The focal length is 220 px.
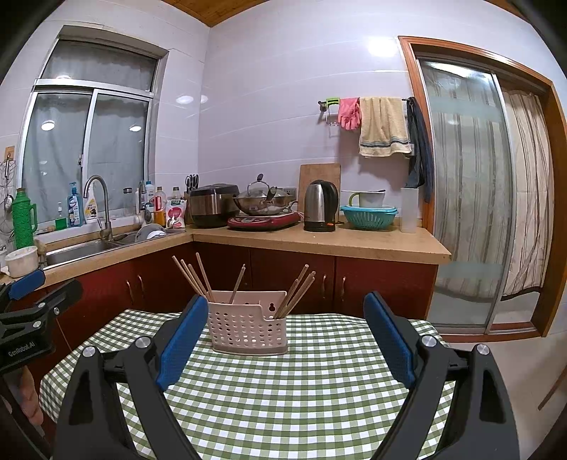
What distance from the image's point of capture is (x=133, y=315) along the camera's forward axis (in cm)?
57.8

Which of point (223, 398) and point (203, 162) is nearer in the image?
point (223, 398)

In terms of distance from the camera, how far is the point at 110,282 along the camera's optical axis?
24.73 inches

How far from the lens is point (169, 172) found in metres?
1.447

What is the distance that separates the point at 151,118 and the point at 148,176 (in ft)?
1.598

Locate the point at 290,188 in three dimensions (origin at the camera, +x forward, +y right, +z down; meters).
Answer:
(1.373, 0.032, -0.329)

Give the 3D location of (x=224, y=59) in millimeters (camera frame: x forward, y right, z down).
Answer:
(1384, -540, -1605)

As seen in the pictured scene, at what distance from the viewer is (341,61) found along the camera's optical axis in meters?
1.033

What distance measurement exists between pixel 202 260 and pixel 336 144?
3.298 ft

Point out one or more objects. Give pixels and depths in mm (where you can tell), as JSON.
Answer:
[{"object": "pale pink perforated utensil holder", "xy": [247, 327], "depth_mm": 442}, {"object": "glass sliding door", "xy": [471, 198]}, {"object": "green checked cloth", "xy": [291, 389], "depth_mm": 353}]

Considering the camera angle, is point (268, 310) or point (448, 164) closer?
point (268, 310)

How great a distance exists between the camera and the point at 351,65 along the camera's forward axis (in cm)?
101.6

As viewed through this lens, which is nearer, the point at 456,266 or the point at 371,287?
the point at 371,287

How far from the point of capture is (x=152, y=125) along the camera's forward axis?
1.276m

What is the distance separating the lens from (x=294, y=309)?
2.830 feet

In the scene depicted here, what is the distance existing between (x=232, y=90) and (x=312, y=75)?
0.671m

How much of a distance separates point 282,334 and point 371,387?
0.231 meters

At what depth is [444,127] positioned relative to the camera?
1048 millimetres
